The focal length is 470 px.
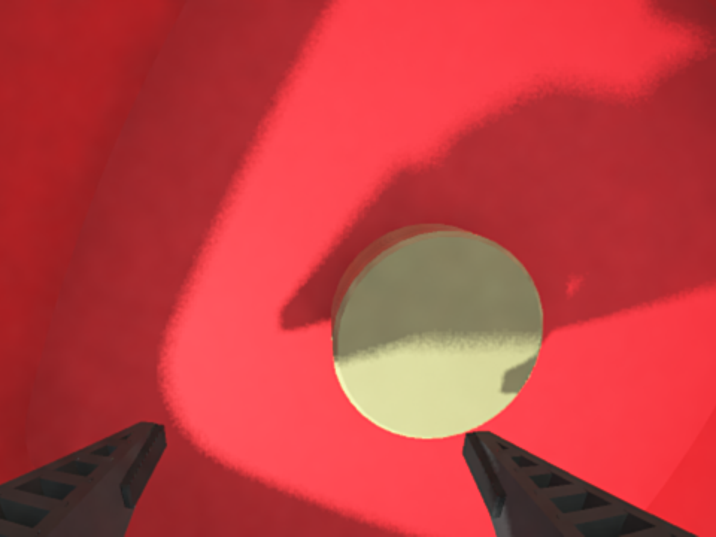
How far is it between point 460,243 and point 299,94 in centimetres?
5.7

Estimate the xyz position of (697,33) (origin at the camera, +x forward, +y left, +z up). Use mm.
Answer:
(123, -123, 82)

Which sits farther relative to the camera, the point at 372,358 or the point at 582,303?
the point at 582,303

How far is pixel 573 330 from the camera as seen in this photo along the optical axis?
0.453 ft

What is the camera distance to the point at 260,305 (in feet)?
0.421

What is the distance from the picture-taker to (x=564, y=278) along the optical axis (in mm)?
134

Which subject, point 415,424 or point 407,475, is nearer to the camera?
point 415,424

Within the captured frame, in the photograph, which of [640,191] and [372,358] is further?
[640,191]

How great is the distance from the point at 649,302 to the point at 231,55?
0.152m

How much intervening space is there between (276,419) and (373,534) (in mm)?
58

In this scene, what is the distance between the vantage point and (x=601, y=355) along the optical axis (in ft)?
0.462

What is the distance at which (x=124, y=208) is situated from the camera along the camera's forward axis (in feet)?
0.394

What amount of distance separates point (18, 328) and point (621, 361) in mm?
187

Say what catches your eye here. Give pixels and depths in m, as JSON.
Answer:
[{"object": "cylinder", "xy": [434, 330], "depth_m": 0.111}, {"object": "bin", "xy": [230, 220], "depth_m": 0.123}]

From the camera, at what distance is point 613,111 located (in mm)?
126

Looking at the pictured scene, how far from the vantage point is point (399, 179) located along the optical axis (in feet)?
0.411

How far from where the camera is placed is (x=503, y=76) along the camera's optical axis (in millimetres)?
122

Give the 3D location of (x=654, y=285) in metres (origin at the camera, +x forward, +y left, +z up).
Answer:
(0.138, -0.101, -0.006)
